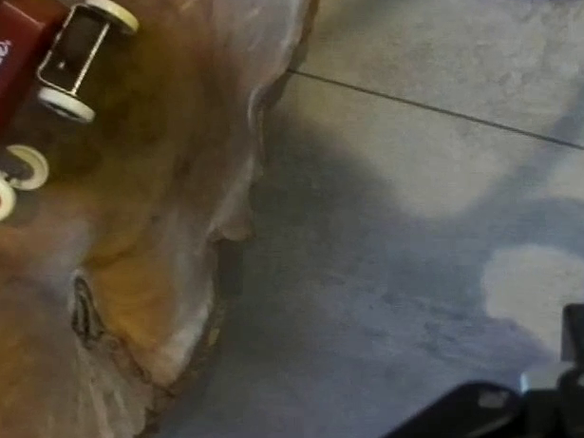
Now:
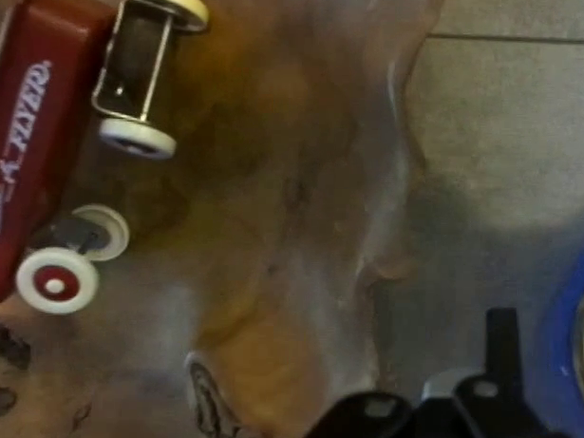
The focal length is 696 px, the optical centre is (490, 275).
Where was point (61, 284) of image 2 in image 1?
out of view
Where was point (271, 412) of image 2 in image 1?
[129, 324]
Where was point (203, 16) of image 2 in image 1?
[134, 27]
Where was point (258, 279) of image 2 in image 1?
[141, 225]
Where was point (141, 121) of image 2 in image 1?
[71, 93]
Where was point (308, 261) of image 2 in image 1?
[179, 218]
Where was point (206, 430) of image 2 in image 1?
[78, 331]
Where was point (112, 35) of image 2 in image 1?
[62, 28]
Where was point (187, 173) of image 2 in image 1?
[103, 136]
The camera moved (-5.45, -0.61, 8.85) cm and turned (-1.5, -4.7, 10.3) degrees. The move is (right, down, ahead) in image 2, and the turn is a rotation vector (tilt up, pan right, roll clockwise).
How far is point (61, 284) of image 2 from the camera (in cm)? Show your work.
In image 1: out of view, so can't triangulate
Depth by eye ≈ 20.8 cm
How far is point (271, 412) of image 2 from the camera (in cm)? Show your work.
In image 1: (129, 324)
Lens distortion: small
Without the rotation = (129, 324) rotated by (1.5, 4.7, -10.3) degrees = (211, 361)
Shift in x = 211 − 271 = -60 px
Pixels from centre = 211 − 490 = -279 px
Depth = (focal length × move right − pixels from centre × move ahead) ÷ shift = (696 × (-5.45) − (-279) × 8.85) ÷ (-60) = (-3793.2 − (-2469.15)) ÷ (-60) = -1324.05 ÷ (-60) = 22.1 cm
